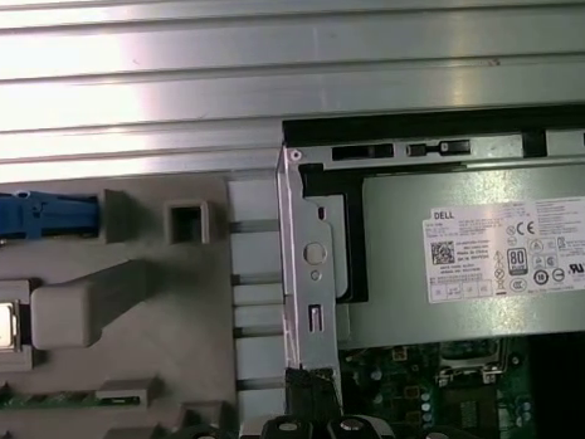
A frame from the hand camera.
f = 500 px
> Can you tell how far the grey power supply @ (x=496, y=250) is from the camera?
226 mm
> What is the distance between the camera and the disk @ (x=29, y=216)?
236 mm
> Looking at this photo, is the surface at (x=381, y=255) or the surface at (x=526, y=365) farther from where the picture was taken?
the surface at (x=526, y=365)
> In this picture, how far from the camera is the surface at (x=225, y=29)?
373 mm
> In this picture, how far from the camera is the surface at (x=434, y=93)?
383 mm
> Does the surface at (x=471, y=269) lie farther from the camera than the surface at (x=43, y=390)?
no
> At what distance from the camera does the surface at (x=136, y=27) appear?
370 mm
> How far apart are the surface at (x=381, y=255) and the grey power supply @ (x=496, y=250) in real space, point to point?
52 mm
